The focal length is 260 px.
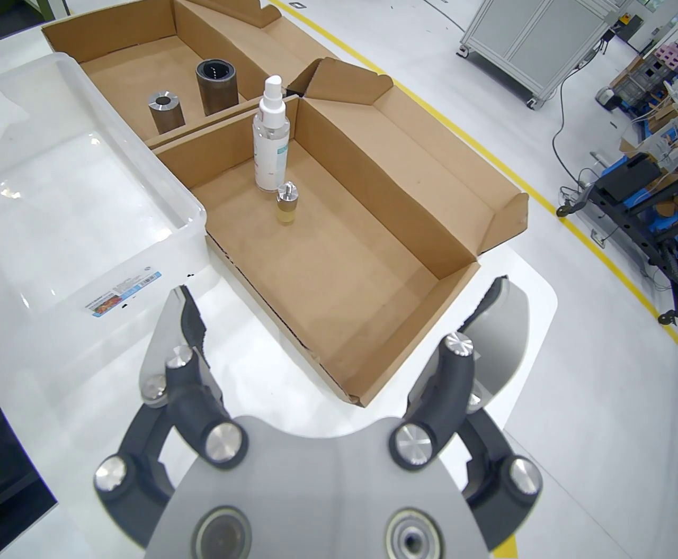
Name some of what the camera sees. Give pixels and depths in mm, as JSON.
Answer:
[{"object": "dark metal sleeve", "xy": [216, 85], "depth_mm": 326}, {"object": "white spray bottle", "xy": [270, 143], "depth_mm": 282}]

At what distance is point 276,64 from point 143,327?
1.407 feet

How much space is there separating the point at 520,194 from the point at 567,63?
2.734m

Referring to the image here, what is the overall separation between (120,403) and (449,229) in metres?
0.401

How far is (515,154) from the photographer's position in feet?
5.816

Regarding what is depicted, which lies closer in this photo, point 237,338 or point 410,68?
point 237,338

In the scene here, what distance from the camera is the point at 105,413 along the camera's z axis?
0.224m

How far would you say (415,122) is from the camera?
1.585 feet

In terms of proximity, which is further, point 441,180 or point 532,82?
point 532,82

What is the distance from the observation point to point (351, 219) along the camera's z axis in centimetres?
36.8

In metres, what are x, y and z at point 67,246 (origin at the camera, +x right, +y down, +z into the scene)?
(-0.301, -0.027, 0.273)

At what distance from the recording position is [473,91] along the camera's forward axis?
6.935 ft

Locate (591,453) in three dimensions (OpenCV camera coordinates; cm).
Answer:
(118.0, 83.2, 100.0)

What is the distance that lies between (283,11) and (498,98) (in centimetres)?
200.7

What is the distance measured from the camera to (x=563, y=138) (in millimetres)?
2111

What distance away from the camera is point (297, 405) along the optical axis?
0.861 feet

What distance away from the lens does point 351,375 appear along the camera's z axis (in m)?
0.281

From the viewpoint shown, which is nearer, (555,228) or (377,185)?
(377,185)
